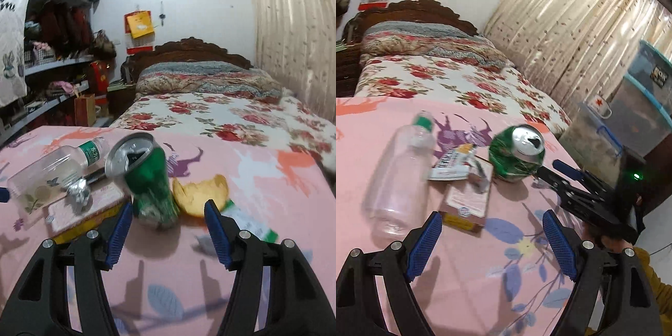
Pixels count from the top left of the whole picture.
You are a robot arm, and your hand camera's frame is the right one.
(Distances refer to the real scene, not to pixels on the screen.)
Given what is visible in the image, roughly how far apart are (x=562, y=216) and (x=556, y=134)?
2.324 feet

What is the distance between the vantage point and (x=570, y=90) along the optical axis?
1.247m

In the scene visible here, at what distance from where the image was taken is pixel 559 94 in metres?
1.341

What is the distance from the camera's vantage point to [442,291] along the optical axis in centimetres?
12.2

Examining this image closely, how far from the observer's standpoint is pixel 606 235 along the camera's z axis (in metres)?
0.156

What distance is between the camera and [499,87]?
3.298 ft

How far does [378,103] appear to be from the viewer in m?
0.264

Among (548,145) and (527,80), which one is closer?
(548,145)

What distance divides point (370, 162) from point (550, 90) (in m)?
1.575

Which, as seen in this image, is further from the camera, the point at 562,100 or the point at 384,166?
the point at 562,100

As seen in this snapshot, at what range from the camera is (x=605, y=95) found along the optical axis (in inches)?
40.66

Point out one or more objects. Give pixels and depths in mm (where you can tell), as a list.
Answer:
- clear plastic bottle [399, 181]
- flat pink carton [470, 204]: 191 mm
- crushed green can [516, 155]: 232 mm
- torn wrapper [452, 166]: 209 mm

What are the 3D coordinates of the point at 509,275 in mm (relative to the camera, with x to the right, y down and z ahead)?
(9, 140, 174)

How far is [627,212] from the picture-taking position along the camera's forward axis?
139 millimetres

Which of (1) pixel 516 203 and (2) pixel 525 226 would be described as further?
(1) pixel 516 203

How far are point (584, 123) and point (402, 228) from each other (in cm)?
77.9

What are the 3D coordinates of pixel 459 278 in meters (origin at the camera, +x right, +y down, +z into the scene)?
(-0.049, 0.124, 0.143)

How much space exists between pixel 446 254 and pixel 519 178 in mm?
178
